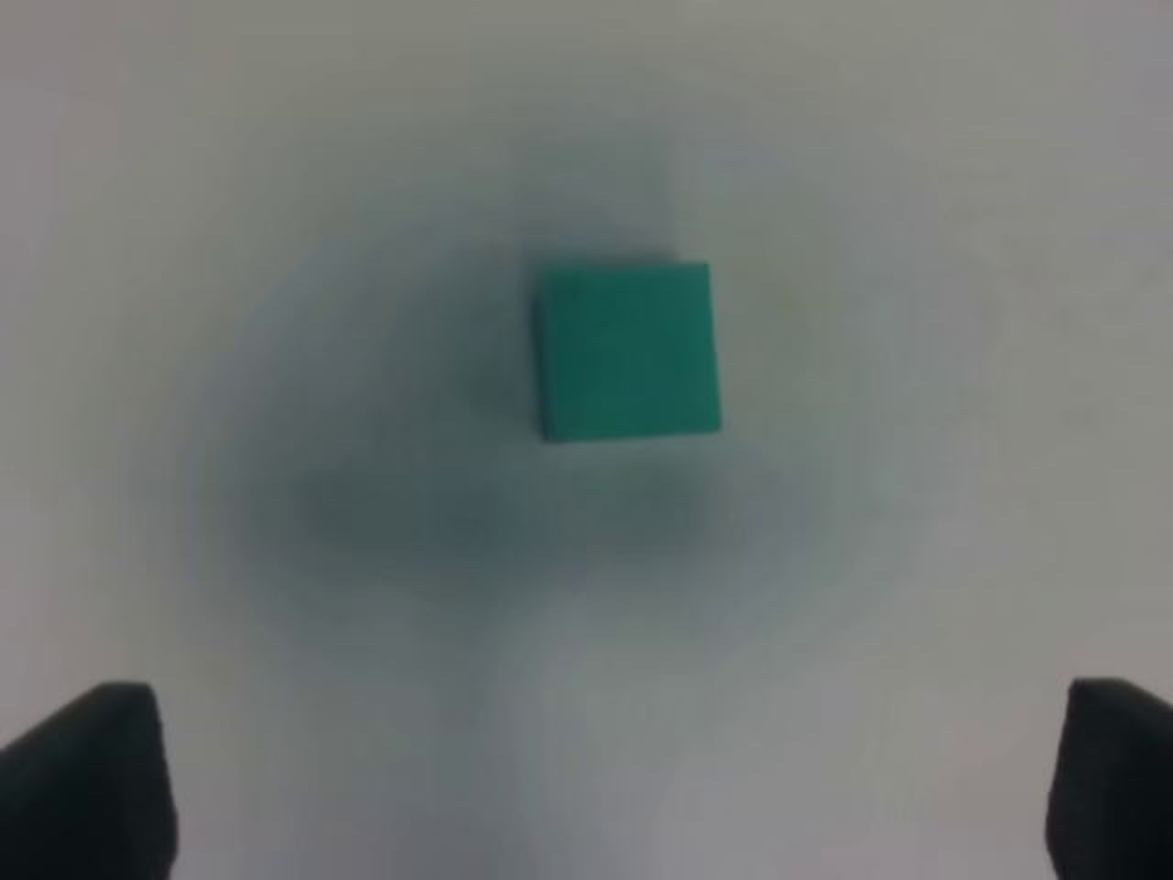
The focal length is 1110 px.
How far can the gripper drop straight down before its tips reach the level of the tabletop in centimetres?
17.1
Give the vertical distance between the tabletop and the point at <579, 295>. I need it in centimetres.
4.2
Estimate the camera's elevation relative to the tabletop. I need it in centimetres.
29.4
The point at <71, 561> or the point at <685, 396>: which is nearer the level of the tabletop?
point at <71, 561>
